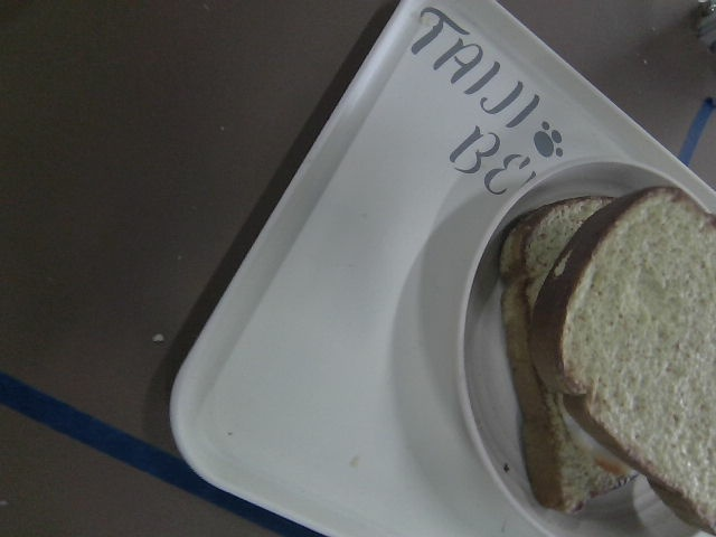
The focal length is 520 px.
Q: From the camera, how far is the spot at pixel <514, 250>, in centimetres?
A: Approximately 25.2 centimeters.
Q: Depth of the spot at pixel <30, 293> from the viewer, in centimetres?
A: Approximately 19.2 centimeters.
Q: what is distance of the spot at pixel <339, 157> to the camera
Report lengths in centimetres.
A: Approximately 24.0 centimeters.
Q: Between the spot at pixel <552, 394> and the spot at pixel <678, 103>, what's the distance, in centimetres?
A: Approximately 21.6 centimeters.
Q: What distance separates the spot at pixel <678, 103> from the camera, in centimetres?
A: Approximately 32.9 centimeters.
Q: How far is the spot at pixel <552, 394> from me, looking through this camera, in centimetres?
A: Approximately 24.4 centimeters.
